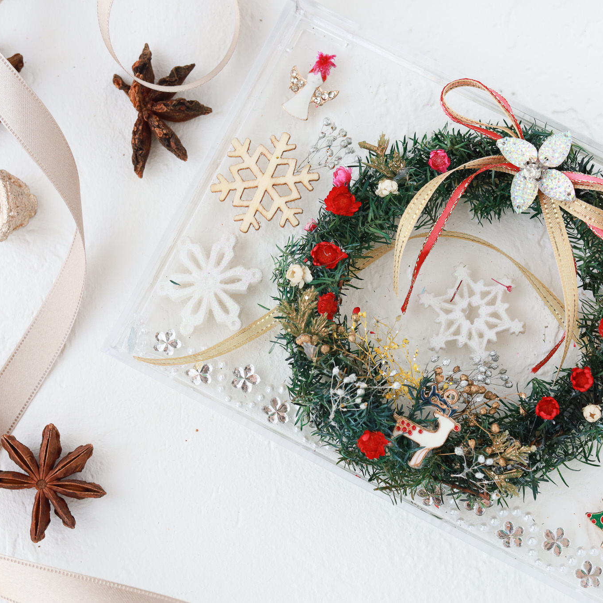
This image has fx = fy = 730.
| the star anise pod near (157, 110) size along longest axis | 3 cm |
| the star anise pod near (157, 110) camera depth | 17 cm |
